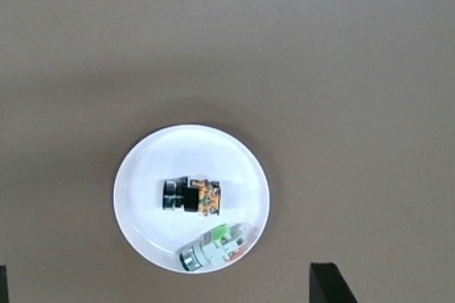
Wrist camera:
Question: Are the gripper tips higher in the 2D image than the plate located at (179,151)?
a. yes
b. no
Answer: b

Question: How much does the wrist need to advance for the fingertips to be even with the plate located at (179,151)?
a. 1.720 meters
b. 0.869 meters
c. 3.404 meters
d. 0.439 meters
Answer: d

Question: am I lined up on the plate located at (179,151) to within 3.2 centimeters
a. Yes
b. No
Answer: b

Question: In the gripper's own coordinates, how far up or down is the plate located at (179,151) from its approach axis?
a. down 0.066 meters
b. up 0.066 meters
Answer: a

